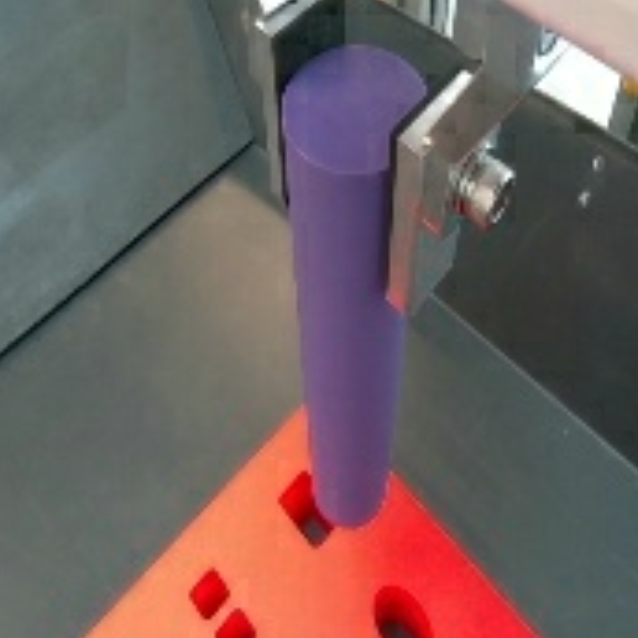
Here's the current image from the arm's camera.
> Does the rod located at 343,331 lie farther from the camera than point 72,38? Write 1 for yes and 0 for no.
0
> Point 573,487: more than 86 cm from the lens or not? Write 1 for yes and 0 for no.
0
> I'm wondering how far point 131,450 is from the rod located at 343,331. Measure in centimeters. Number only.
32.3
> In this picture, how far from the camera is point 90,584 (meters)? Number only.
0.387
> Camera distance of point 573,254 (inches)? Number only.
14.8
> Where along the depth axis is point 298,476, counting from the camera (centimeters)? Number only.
36.3
